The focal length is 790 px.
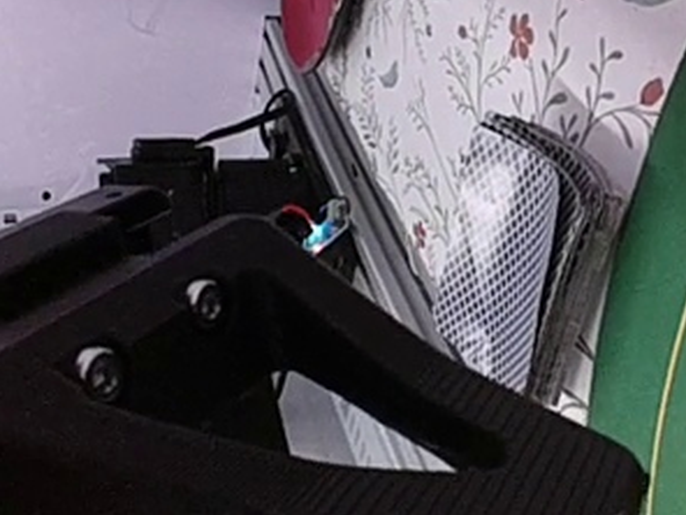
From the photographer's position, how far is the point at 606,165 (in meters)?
0.244

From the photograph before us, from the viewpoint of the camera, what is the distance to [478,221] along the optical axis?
0.269m

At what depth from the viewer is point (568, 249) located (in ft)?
0.740

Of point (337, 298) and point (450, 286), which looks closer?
point (337, 298)

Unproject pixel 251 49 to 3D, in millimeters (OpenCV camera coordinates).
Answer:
(-88, -190, 714)

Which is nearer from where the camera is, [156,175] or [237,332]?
[237,332]

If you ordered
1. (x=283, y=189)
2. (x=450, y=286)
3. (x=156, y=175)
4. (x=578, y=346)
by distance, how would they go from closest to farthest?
1. (x=578, y=346)
2. (x=450, y=286)
3. (x=156, y=175)
4. (x=283, y=189)

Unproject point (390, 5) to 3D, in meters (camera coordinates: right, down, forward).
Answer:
(0.024, -0.136, 0.413)

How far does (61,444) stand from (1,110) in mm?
694

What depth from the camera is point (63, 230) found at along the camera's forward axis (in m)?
0.119

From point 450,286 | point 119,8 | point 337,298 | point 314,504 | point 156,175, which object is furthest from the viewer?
point 119,8

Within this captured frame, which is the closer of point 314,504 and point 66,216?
point 314,504

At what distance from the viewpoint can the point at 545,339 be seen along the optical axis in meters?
0.247

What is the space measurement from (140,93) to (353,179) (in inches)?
12.87

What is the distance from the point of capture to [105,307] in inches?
3.99

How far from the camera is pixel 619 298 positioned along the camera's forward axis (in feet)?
0.780

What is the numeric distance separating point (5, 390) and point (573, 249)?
0.591ft

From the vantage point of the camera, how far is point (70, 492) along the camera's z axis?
8.1 cm

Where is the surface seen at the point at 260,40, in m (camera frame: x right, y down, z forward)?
(-0.079, -0.197, 0.709)

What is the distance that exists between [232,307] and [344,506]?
0.141 ft

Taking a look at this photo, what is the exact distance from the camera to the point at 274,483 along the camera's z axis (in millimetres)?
80

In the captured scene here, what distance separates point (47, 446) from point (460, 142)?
0.284 metres

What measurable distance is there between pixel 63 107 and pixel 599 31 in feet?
1.917
